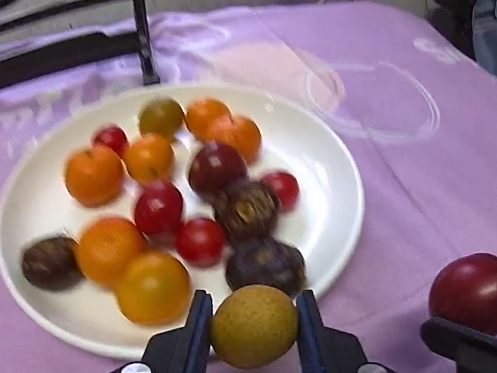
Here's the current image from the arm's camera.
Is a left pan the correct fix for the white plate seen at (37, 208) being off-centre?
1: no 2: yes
2
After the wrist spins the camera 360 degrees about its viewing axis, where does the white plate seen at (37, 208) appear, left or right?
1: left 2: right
1
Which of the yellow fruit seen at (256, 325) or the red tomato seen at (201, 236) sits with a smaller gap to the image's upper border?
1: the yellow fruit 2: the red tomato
2
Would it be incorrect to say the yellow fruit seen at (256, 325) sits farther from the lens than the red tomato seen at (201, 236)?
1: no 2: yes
2
